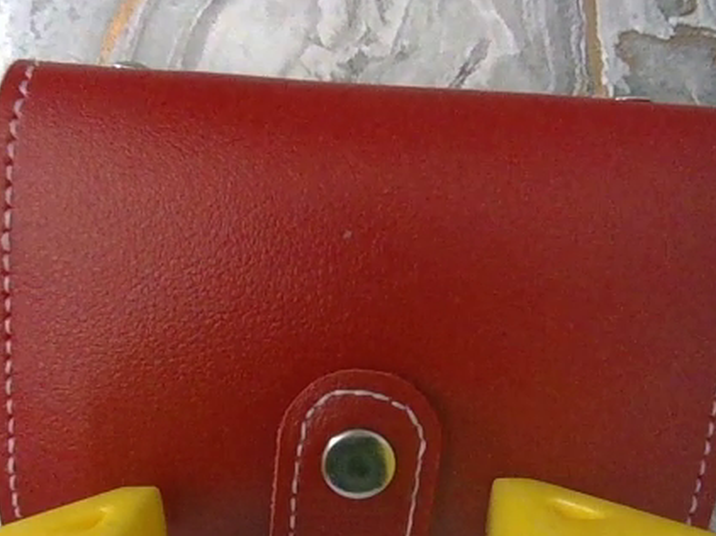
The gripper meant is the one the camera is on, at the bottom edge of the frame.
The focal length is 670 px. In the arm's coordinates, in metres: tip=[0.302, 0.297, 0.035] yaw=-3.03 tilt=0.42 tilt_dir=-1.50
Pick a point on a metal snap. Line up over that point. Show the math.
Metal snap: pixel (358, 465)
Where the gripper would land: (327, 512)
Gap right in the image ≈ 0.004 m
Gap up in the image ≈ 0.010 m
Image right, in the arm's axes = (cos(yaw), sin(yaw)) = (cos(-3.03), sin(-3.03)) = (-0.994, -0.111)
Image up, in the arm's axes = (-sin(yaw), cos(yaw)) = (0.111, -0.994)
Move = gap right * image right + gap up * image up = 0.004 * (-0.994, -0.111) + 0.010 * (0.111, -0.994) = (-0.003, -0.010) m
New position = tip + move = (0.302, 0.297) + (-0.003, -0.010) = (0.299, 0.287) m
Distance to move = sqrt((-0.003)^2 + (-0.010)^2) = 0.010 m
Lined up to begin with (within 0.02 m)? 0.010 < 0.02, so yes
